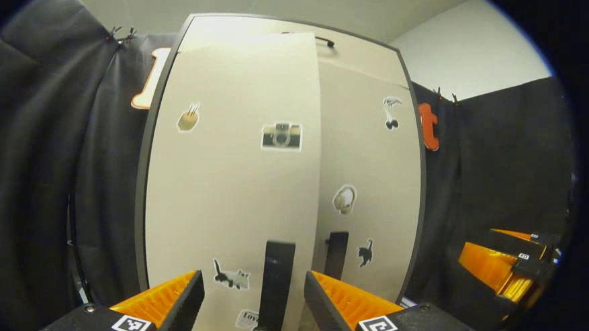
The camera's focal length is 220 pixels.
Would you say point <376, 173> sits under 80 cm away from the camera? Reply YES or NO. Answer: YES
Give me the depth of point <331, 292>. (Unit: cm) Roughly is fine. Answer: approximately 11 cm
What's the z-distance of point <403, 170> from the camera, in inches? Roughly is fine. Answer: approximately 13 in
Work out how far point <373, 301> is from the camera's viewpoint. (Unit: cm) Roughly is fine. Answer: approximately 9 cm
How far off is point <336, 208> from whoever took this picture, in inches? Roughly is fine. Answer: approximately 11 in
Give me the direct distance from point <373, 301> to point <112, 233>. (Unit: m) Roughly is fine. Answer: approximately 0.77 m
